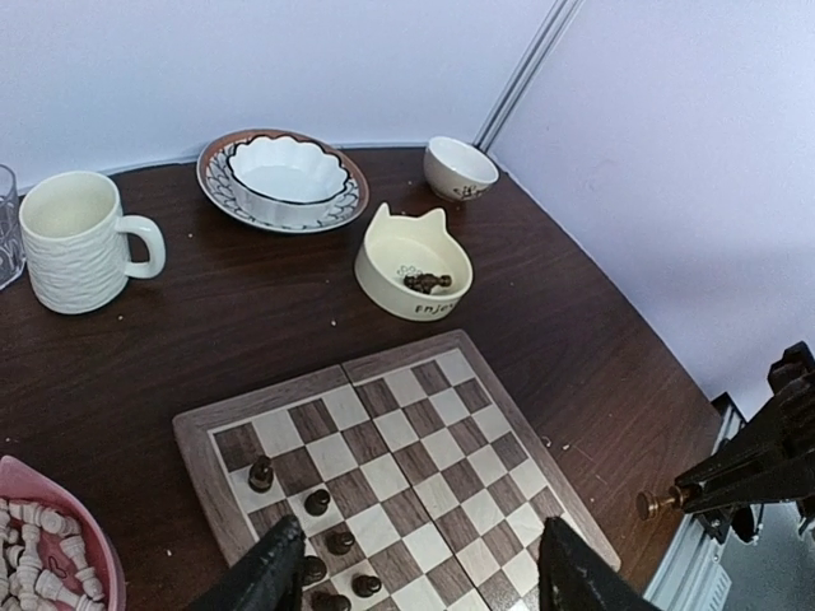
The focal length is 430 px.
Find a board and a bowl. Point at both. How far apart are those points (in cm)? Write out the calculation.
Board: at (442, 483), depth: about 31.7 cm
Bowl: at (456, 175), depth: about 57.1 cm
Offset across the image: about 32.8 cm
Depth offset = 57.1 - 31.7 = 25.4 cm
Total distance = sqrt(offset across the image^2 + depth offset^2) = sqrt(32.8^2 + 25.4^2) = 41.5 cm
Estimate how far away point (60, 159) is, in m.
0.358
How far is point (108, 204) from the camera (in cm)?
28.9
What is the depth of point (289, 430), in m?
0.295
